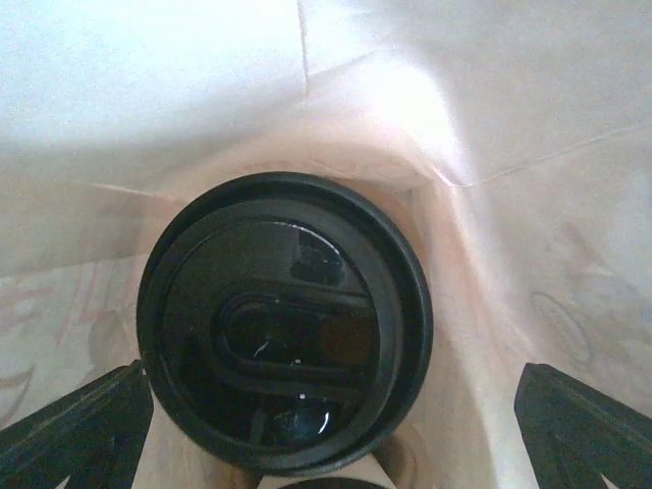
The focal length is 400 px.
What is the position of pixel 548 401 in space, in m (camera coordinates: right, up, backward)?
(0.046, -0.032, -0.081)

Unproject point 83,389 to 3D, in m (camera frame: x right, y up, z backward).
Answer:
(-0.046, -0.028, -0.076)

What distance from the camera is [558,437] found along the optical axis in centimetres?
7.8

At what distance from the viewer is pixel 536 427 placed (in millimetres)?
86

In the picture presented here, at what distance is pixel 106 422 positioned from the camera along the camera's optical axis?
78mm

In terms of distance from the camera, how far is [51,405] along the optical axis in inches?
2.74

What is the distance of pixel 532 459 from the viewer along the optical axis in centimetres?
8.7

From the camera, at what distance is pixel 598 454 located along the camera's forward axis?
0.221 ft

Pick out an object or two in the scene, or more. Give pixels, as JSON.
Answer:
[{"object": "takeout coffee", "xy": [286, 337]}]

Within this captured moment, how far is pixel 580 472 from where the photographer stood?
7.7cm

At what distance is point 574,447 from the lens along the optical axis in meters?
0.075
